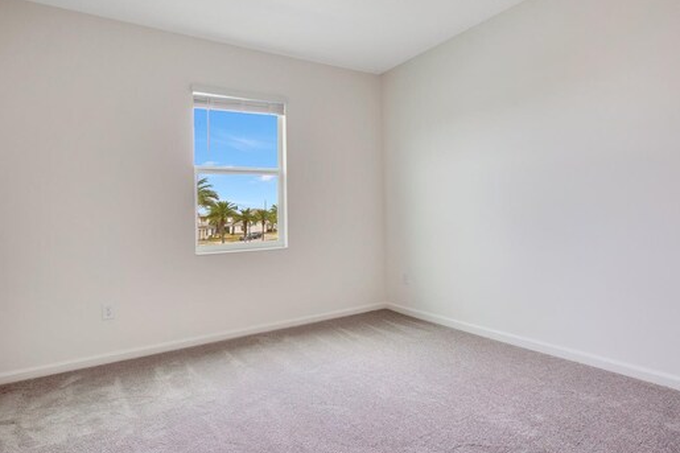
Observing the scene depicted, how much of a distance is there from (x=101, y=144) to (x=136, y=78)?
0.61 meters

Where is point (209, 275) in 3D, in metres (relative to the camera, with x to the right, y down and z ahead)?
(-1.15, 0.43, 3.50)

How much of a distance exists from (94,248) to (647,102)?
153 inches

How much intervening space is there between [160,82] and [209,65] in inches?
18.3

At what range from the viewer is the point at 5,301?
8.80 ft

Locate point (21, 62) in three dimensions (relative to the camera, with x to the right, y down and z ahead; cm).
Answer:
(-221, -114, 275)

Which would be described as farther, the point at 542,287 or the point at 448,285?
the point at 448,285

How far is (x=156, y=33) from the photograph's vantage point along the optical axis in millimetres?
3264

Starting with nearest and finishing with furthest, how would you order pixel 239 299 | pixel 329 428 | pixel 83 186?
pixel 329 428 → pixel 83 186 → pixel 239 299

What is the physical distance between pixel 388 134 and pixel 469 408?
3.08 metres

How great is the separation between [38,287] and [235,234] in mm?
1552

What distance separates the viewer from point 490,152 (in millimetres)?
3441

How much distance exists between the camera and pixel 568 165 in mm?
2901

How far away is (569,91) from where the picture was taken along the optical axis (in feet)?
9.46

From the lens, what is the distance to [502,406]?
2253 millimetres

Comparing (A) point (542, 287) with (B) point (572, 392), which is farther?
(A) point (542, 287)

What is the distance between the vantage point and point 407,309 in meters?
4.31

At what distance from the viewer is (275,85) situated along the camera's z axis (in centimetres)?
385

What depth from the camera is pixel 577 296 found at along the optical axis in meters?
2.87

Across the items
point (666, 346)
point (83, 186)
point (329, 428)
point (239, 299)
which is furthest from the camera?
point (239, 299)

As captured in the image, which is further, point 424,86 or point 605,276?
point 424,86

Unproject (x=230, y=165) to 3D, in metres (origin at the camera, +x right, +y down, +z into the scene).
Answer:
(-1.02, -0.56, 3.70)

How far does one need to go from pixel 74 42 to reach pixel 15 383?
244 centimetres
